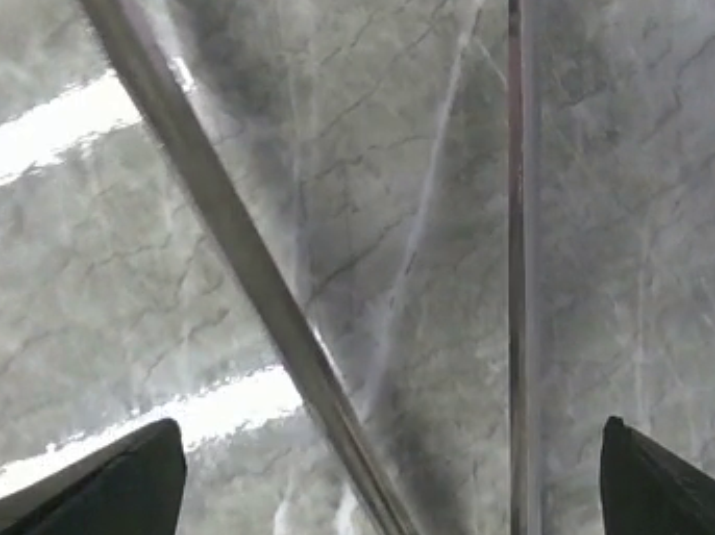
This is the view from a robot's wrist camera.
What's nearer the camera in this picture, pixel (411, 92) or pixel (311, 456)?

Pixel (411, 92).

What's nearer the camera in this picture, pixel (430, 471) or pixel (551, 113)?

Pixel (551, 113).

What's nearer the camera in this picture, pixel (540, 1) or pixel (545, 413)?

Pixel (540, 1).

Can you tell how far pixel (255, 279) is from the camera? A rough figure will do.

7 in.

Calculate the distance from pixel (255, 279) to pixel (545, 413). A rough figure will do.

3 in.

